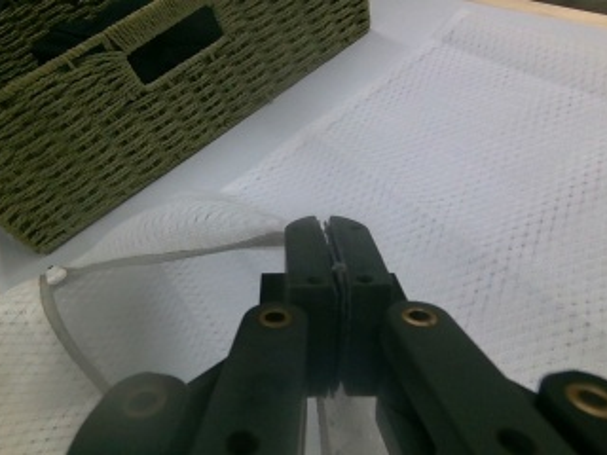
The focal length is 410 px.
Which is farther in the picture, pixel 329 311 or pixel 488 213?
pixel 488 213

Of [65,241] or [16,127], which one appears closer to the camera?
[16,127]

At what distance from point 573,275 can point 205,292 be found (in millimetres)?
211

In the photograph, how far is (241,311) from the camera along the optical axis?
25.4 centimetres

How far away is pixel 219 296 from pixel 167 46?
8.48 inches

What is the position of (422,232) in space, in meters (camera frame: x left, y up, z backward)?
(-0.072, -0.003, -0.255)

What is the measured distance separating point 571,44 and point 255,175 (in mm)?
263

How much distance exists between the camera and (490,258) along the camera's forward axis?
23.3cm

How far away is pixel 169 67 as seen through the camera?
0.333m

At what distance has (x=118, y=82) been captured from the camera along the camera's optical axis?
30.3 cm

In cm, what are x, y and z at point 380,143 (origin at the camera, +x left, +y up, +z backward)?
(-5.8, 6.4, -31.3)

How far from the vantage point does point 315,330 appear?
82mm

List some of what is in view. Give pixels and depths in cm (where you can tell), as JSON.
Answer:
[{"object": "green woven basket", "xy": [124, 114], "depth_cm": 31.7}, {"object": "white bench", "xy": [266, 129], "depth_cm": 36.2}, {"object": "white mesh laundry bag", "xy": [494, 190]}]

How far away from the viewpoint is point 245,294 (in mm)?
261

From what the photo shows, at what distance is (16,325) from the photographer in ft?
0.594

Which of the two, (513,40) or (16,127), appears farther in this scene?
(513,40)

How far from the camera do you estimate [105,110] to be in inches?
12.05
